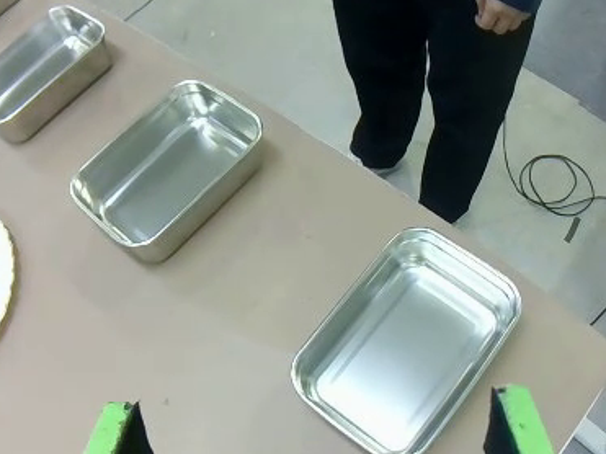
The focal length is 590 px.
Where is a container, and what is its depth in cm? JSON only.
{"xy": [409, 340], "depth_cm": 52.4}
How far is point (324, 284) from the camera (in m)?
0.550
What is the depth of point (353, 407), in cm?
50.4
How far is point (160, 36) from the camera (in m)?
1.963
